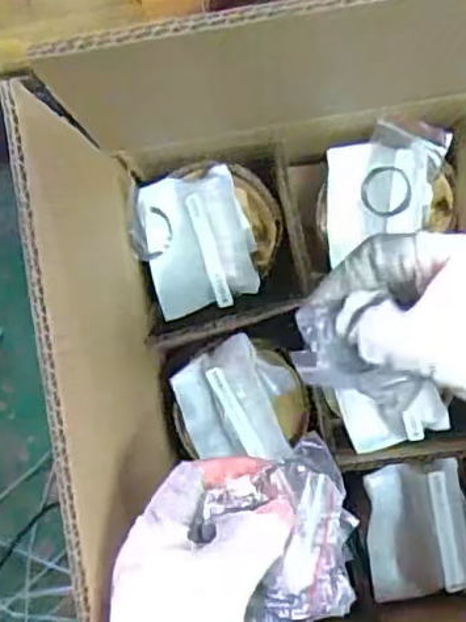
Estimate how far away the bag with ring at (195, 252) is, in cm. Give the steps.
Endpoints: (171, 176), (220, 308)
Real size: about 9.7 cm
Size in the image = sqrt((220 - 171)^2 + (308 - 176)^2) = 141 px
Focal length: about 740 px
Distance = focal length * real size / size in the image = 740 * 9.7 / 141 = 50.9 cm
